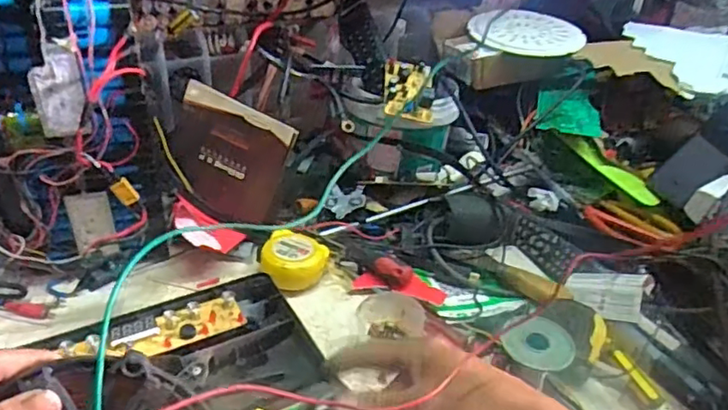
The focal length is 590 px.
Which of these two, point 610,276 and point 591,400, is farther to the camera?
point 610,276

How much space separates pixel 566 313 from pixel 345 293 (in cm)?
22.0

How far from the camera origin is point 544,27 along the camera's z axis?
77.9 cm

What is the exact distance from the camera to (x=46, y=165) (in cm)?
54.3

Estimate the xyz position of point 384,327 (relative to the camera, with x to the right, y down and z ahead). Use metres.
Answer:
(0.020, 0.120, 0.581)

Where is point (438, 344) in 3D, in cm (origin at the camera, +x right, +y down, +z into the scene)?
(5.3, 9.8, 42.0)

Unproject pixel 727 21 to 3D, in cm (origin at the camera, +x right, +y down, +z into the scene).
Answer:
(47.6, -24.0, 79.8)

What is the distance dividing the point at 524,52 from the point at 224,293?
462mm

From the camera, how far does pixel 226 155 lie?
0.674 meters

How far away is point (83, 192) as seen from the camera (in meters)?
0.578

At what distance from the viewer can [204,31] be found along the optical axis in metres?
0.703

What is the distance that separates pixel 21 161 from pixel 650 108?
2.305 ft

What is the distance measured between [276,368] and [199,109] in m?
0.311

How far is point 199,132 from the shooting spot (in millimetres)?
674

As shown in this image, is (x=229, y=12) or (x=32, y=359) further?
(x=229, y=12)

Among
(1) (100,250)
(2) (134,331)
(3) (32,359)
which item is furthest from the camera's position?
(1) (100,250)

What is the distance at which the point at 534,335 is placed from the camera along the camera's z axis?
50.7 centimetres

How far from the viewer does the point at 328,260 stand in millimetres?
654

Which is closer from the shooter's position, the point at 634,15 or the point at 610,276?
the point at 610,276

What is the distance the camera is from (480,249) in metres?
0.690

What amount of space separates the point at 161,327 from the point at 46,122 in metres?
0.204

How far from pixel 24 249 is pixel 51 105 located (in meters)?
0.161

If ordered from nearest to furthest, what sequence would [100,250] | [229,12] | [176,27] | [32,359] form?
[32,359] → [100,250] → [176,27] → [229,12]
